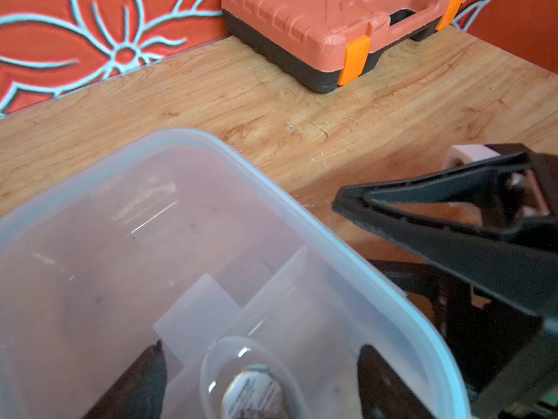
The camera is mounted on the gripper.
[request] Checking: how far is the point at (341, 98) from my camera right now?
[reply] 29.7 centimeters
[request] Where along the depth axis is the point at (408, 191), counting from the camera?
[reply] 14.0 centimeters
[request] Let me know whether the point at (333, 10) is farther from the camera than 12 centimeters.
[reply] Yes
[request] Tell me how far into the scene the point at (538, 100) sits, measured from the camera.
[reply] 31.7 centimeters
